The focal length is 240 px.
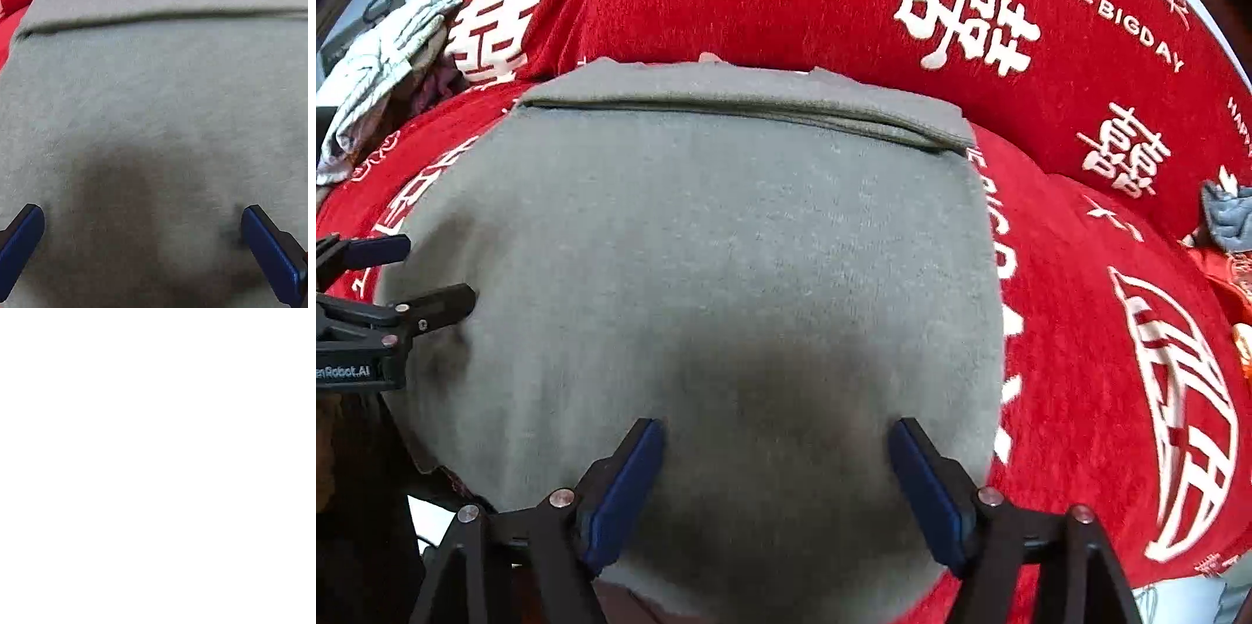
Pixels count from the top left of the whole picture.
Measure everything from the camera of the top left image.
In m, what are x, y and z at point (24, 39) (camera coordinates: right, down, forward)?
(-0.140, -0.122, 0.208)

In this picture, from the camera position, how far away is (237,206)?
4.88 inches

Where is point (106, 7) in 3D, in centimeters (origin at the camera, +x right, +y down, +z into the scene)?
(-5.0, -15.8, 21.8)

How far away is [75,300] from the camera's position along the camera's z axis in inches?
3.89

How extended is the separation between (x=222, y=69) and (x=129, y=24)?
0.108 metres

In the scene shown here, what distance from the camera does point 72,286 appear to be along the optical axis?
102 millimetres

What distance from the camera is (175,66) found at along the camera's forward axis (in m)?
0.184

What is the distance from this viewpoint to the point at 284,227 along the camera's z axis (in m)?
0.118

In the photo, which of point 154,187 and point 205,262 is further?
point 154,187

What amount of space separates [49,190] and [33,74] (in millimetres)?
115

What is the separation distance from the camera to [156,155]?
0.463 feet

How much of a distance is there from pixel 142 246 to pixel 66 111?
10.8 centimetres

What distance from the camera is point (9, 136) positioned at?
14.7 centimetres

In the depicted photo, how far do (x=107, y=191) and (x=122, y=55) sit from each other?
123 mm

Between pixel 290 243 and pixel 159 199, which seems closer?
pixel 290 243

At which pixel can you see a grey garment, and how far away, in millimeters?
(177, 105), 162 millimeters

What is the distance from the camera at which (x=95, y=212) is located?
0.405 feet

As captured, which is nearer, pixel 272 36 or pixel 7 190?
pixel 7 190
